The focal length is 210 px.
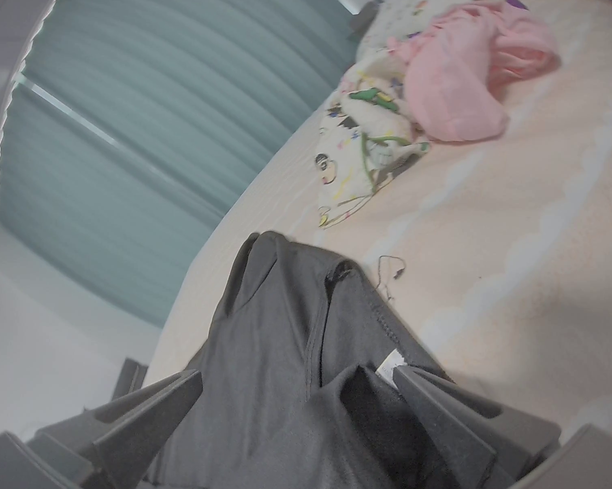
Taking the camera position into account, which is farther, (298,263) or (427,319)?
(298,263)

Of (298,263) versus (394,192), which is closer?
(394,192)

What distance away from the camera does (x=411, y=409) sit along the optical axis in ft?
0.22

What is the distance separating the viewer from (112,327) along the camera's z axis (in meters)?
1.49

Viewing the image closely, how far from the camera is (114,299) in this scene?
1.57 metres

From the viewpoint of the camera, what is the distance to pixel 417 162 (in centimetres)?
17.7

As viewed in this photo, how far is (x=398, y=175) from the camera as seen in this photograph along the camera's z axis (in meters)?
0.19

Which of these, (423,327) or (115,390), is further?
(115,390)

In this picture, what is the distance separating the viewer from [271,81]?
4.044 feet

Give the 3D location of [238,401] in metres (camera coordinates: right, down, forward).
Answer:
(-0.062, 0.145, 0.156)

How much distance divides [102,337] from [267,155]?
7.446 feet

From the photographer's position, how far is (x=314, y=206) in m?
0.29

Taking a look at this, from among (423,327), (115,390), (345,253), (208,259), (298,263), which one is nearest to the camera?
(423,327)

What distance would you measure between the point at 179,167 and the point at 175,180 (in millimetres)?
97

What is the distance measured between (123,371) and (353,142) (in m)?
2.44

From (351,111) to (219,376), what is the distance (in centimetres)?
32.2

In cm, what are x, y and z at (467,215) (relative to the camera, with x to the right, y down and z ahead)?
(10.0, -2.0, 11.3)

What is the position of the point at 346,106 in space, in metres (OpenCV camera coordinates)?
(0.043, -0.142, 0.196)

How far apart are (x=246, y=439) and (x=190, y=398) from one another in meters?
0.10

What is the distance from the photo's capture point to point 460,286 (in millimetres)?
95

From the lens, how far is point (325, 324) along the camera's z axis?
0.14 metres

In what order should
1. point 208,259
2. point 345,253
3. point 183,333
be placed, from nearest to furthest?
point 345,253, point 183,333, point 208,259

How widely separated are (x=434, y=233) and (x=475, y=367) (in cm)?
8.3
